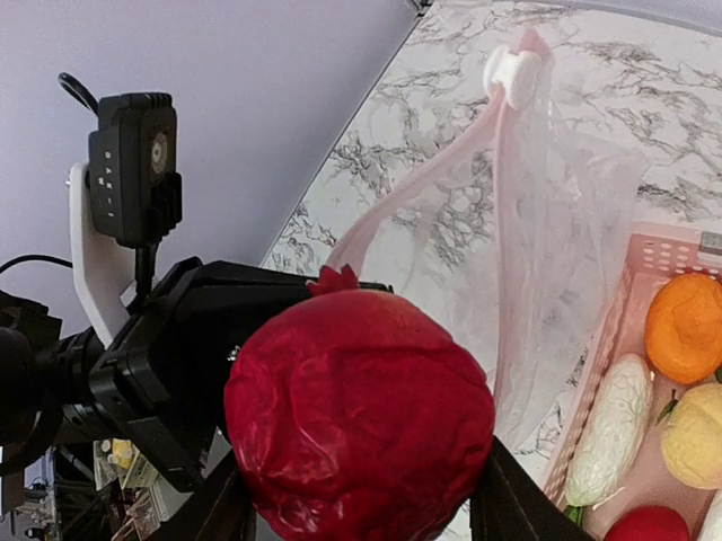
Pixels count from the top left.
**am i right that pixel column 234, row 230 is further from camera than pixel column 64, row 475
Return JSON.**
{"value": false}

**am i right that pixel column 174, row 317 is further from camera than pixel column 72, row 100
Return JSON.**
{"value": false}

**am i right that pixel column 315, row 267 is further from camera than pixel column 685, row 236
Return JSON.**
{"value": true}

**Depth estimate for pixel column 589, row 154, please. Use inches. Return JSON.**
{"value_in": 13.6}

